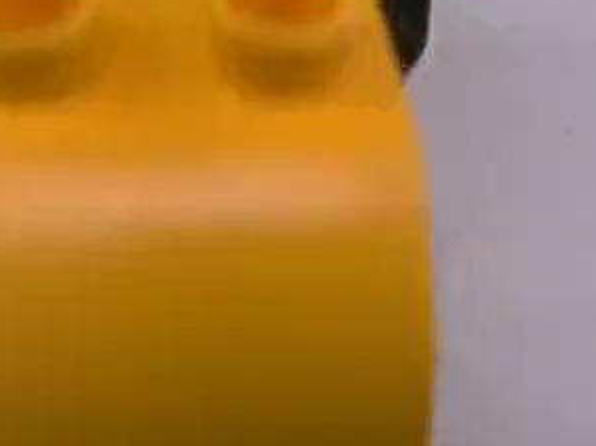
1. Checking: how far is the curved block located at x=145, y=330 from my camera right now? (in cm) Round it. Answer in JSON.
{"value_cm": 4}
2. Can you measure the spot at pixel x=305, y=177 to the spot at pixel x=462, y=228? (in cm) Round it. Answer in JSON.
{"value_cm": 11}
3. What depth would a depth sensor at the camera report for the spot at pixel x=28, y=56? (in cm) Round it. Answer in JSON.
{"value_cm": 5}
